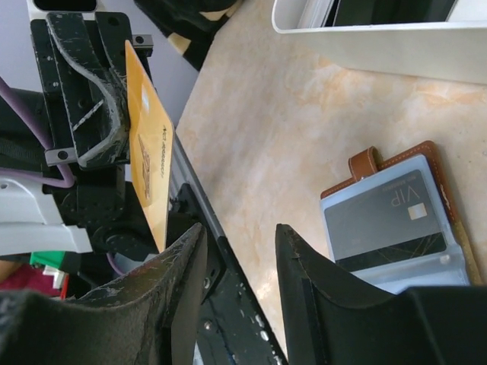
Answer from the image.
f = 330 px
> Getting the brown wallet at (366,163) to the gold card at (151,125) means moving it which way on screen, right or left?
Left
> Depth from the camera, the brown wallet at (366,163) as reference: is the gold card at (151,125) farther or closer?
Closer
